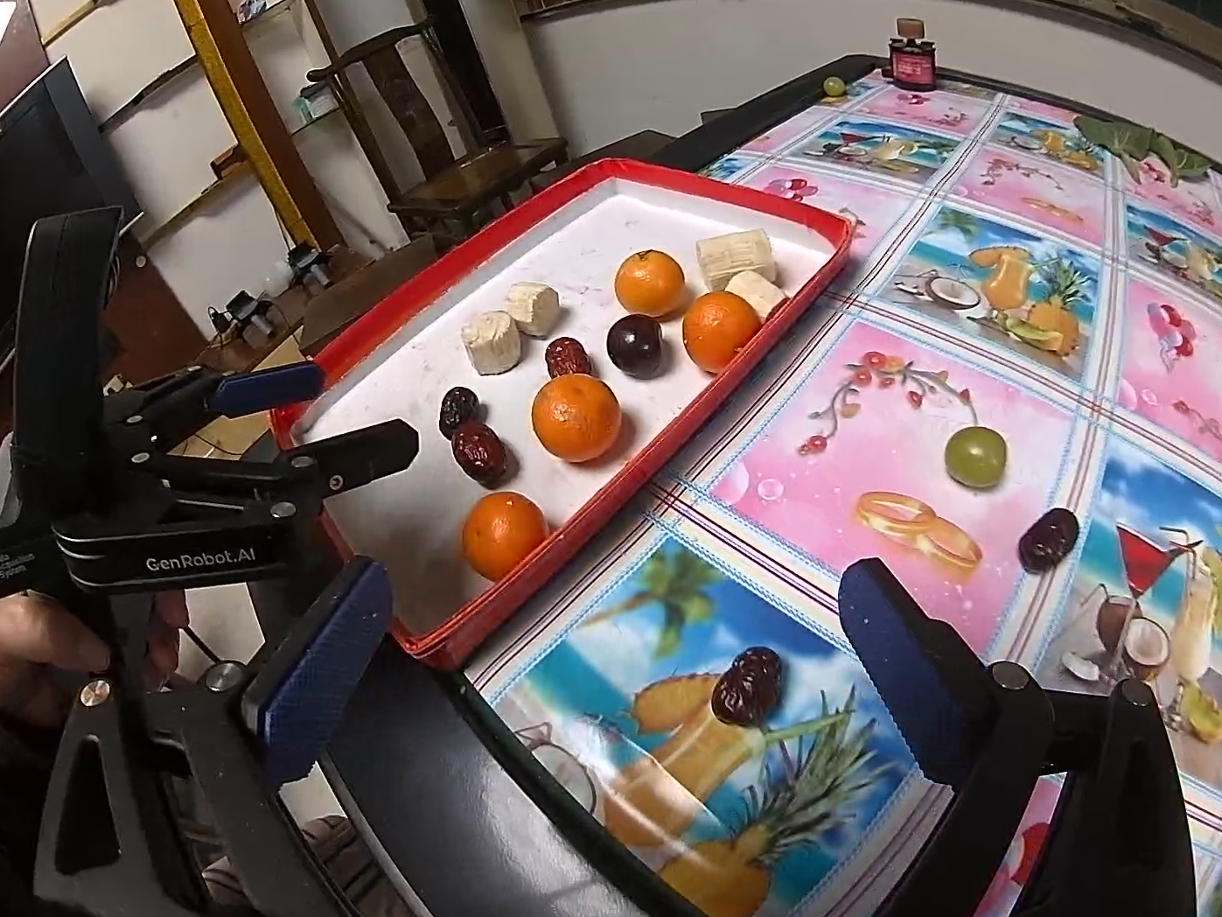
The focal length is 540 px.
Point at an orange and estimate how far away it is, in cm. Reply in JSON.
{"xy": [576, 417], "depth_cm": 21.2}
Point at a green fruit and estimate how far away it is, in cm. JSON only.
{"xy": [974, 453], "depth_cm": 16.8}
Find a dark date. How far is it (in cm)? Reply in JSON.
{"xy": [478, 450], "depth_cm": 22.7}
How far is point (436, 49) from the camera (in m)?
1.44
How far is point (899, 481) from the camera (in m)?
0.19
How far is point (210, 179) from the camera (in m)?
1.37
